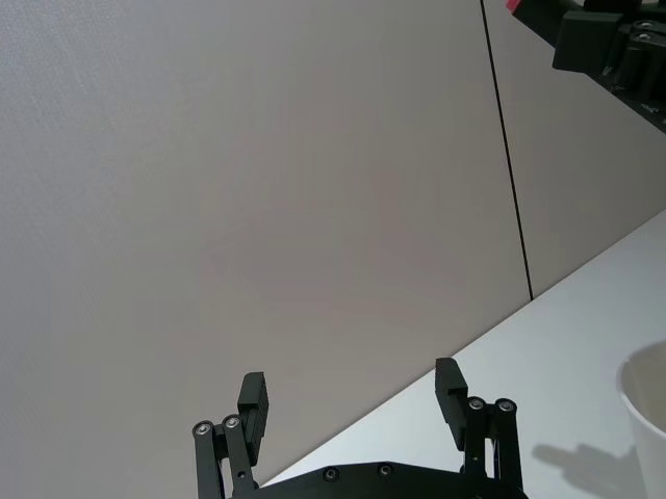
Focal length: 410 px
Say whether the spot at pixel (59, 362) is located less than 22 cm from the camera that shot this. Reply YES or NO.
NO
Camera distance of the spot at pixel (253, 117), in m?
Roughly 0.337 m
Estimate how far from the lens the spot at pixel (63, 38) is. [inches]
Roughly 10.5 in
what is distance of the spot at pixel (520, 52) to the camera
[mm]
Roughly 471 mm
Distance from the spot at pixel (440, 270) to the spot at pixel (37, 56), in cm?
Roughly 39.8 cm
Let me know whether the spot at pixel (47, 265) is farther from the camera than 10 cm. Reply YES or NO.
YES
